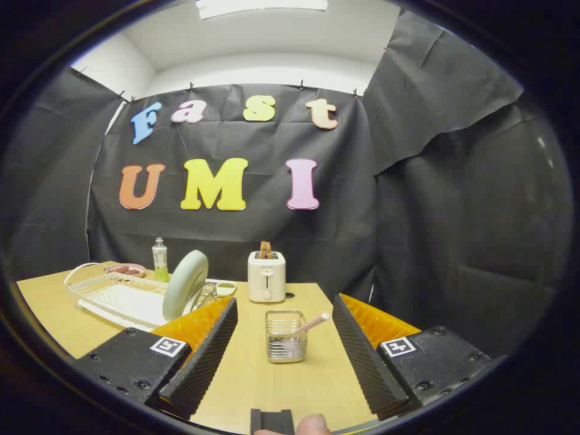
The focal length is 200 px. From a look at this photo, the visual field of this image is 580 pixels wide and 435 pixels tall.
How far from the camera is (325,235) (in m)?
0.94

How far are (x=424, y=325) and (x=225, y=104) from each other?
5.025 ft

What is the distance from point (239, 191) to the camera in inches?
35.25

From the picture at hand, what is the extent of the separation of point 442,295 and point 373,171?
0.78m

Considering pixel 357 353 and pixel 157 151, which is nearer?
pixel 357 353

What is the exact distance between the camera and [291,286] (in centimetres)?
72.4

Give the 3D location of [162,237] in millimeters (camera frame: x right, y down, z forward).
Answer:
(-646, 113, 827)

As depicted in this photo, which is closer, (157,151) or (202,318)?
(202,318)

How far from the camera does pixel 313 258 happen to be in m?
0.92

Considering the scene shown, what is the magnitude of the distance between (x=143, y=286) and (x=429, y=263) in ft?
3.19

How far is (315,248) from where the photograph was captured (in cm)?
92.8

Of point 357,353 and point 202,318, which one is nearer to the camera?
point 357,353

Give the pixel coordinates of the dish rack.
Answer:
[121, 297]

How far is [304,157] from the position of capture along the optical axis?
0.94 meters

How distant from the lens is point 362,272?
3.090 ft

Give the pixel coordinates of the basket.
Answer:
(286, 336)

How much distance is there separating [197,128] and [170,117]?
251 mm

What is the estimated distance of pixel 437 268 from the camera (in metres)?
0.49

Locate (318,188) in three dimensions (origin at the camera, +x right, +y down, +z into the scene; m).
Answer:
(0.140, -0.162, 0.940)
